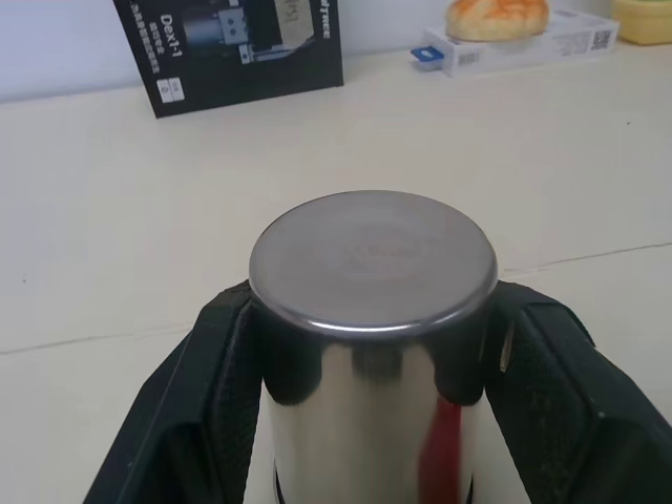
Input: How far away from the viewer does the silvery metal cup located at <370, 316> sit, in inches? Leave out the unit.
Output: 2.7
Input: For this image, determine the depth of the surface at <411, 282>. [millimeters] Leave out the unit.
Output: 75
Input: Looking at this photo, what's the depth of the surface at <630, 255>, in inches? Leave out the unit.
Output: 7.7
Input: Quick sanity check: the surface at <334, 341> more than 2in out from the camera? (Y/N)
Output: Y.
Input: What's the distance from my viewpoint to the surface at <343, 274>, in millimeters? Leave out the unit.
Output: 78
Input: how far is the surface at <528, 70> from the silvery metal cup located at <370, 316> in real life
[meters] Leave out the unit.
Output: 0.428
